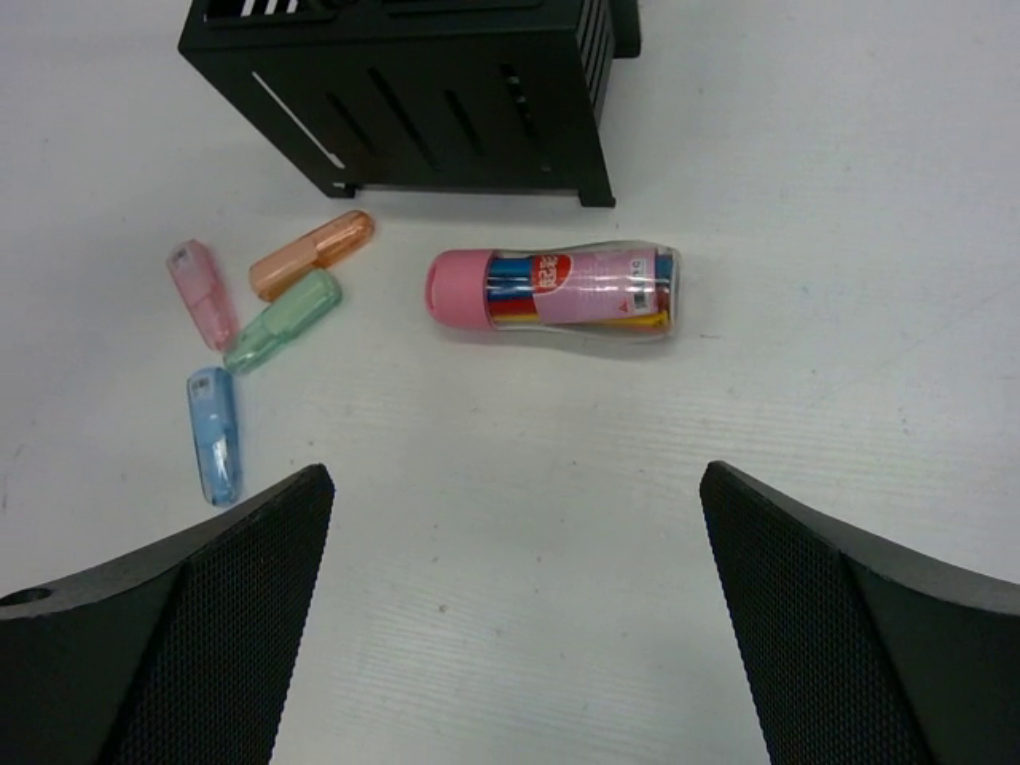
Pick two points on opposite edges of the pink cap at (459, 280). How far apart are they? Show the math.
True span ≈ 3.9 cm
Edge pixels: (459, 251), (459, 327)
Span in the image = 327 − 251 = 76 px
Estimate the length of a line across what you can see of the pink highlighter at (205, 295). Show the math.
True span ≈ 2.7 cm
Edge pixels: (185, 305), (224, 287)
Span in the image = √((224 − 185)² + (305 − 287)²) = 43 px
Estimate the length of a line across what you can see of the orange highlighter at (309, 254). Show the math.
True span ≈ 8.6 cm
Edge pixels: (252, 288), (371, 218)
Span in the image = √((371 − 252)² + (288 − 218)²) = 138 px
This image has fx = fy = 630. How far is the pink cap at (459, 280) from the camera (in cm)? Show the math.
Depth = focal length × true span ÷ span in the image = 630 × 3.9 ÷ 76 = 32.3 cm
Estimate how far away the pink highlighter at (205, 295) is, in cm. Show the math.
Depth = focal length × true span ÷ span in the image = 630 × 2.7 ÷ 43 = 39.6 cm
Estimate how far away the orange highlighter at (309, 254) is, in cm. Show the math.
Depth = focal length × true span ÷ span in the image = 630 × 8.6 ÷ 138 = 39.3 cm
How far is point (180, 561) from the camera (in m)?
0.09
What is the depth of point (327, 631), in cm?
33.3
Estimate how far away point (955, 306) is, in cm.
29.3
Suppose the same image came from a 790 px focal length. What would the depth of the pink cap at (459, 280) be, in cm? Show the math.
Depth = focal length × true span ÷ span in the image = 790 × 3.9 ÷ 76 = 40.5 cm
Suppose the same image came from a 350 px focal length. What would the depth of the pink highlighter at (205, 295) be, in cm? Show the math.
Depth = focal length × true span ÷ span in the image = 350 × 2.7 ÷ 43 = 22.0 cm
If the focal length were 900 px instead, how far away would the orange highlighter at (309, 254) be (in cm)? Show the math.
Depth = focal length × true span ÷ span in the image = 900 × 8.6 ÷ 138 = 56.1 cm
